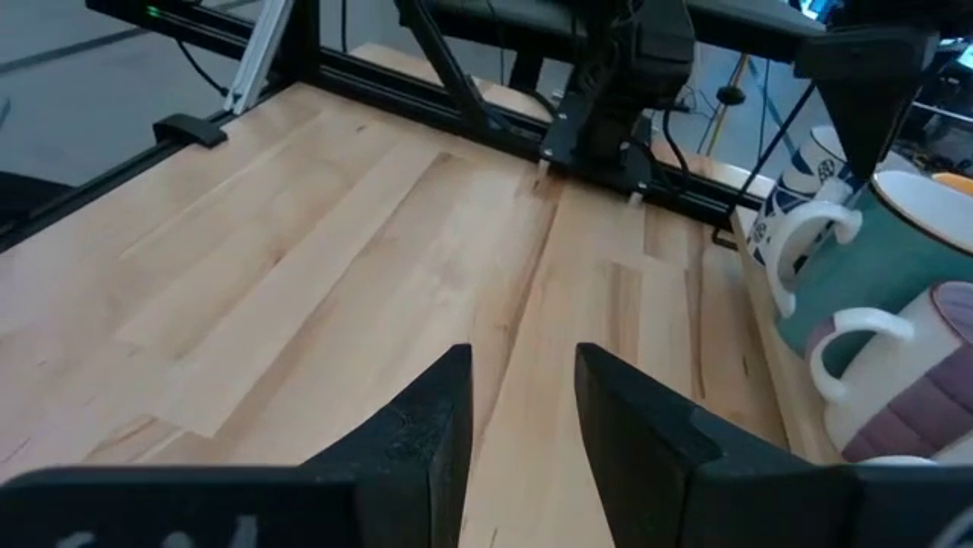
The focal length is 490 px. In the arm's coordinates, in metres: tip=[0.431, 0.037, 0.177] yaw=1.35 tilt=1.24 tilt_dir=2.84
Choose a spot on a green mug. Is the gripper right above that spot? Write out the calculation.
Green mug: pixel (897, 248)
Going straight down, the gripper lands: below the picture
Offset right in the picture ≈ 0.251 m
Offset up in the picture ≈ 0.161 m
Picture right, in the arm's axes = (cos(yaw), sin(yaw)) = (cos(1.35), sin(1.35)) = (0.219, 0.976)
Picture up, in the arm's axes = (-sin(yaw), cos(yaw)) = (-0.976, 0.219)
Move = offset right × picture right + offset up × picture up = 0.251 × (0.219, 0.976) + 0.161 × (-0.976, 0.219) = (-0.102, 0.280) m
Goal = tip + move = (0.431, 0.037) + (-0.102, 0.280) = (0.329, 0.317) m
Distance to move = √((-0.102)² + 0.280²) = 0.298 m
Lined up (within 0.02 m)? 0.298 ≥ 0.02, so no
